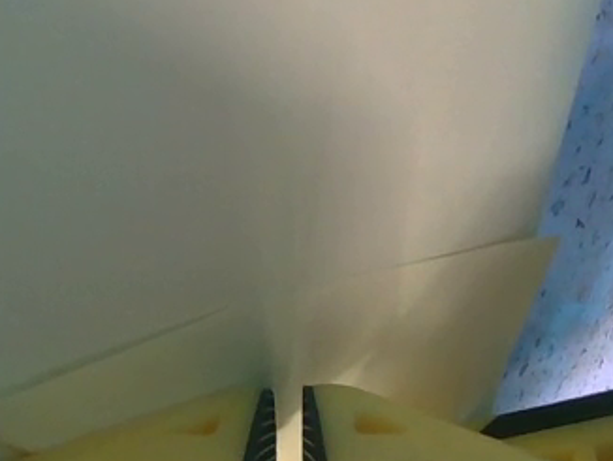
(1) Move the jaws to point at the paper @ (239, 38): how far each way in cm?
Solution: left by 0.5 cm, then up by 4.9 cm
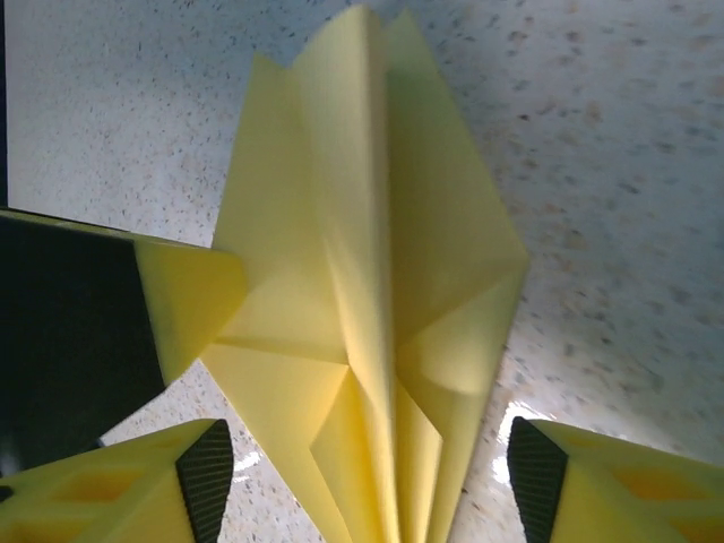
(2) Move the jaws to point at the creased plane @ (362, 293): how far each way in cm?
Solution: left by 0.2 cm, then up by 1.1 cm
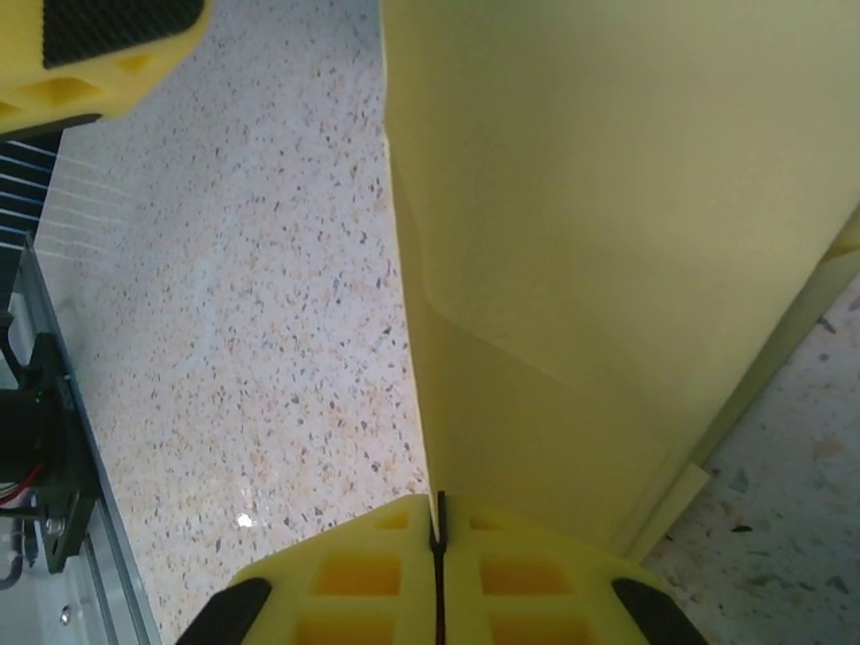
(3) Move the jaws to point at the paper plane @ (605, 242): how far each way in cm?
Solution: right by 3.2 cm, then up by 4.2 cm
